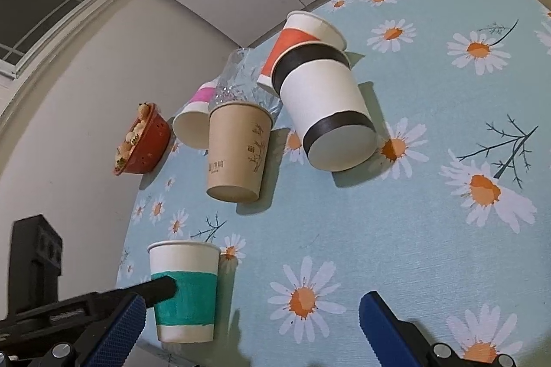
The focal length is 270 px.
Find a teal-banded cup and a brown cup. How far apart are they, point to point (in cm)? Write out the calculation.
Teal-banded cup: pixel (184, 318), depth ≈ 21.4 cm
Brown cup: pixel (240, 127), depth ≈ 23.8 cm
Difference in the image plane ≈ 17.8 cm
Depth difference = 23.8 - 21.4 = 2.4 cm
Distance = √(difference in the image plane² + depth difference²) = √(17.8² + 2.4²) = 18.0 cm
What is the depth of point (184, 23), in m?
1.171
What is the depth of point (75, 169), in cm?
71.1
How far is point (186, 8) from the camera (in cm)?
120.8
